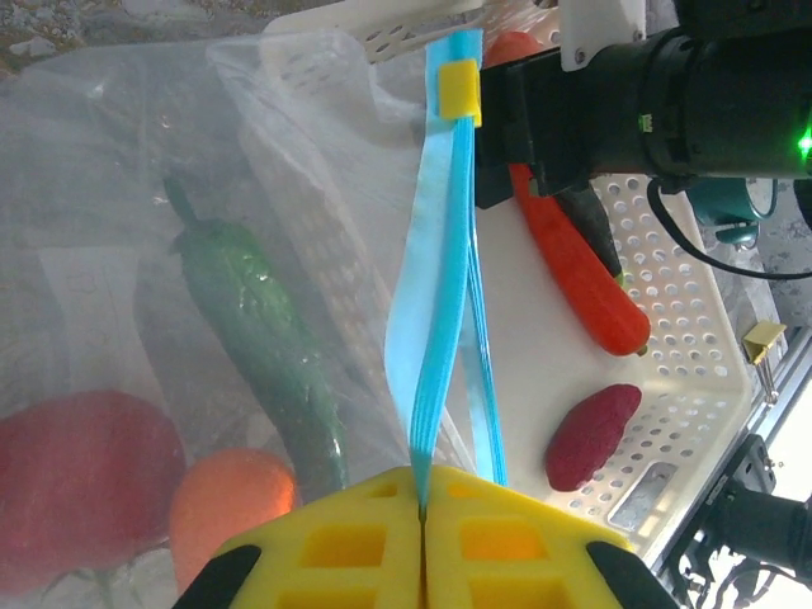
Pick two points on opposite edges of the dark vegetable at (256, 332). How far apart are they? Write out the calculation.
True span ~ 4.3 cm
Opposite edges: (225, 350), (296, 310)
Span in pixels = sqrt((296 - 225)**2 + (350 - 310)**2) = 81 px
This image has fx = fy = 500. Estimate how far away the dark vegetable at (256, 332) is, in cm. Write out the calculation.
Distance from the camera = focal length * true span / span in pixels = 500 * 4.3 / 81 = 26.5 cm
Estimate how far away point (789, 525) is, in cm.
43.4
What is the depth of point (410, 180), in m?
0.31
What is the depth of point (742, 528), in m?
0.46
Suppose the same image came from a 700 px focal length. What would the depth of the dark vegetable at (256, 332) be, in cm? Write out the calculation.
Distance from the camera = focal length * true span / span in pixels = 700 * 4.3 / 81 = 37.2 cm
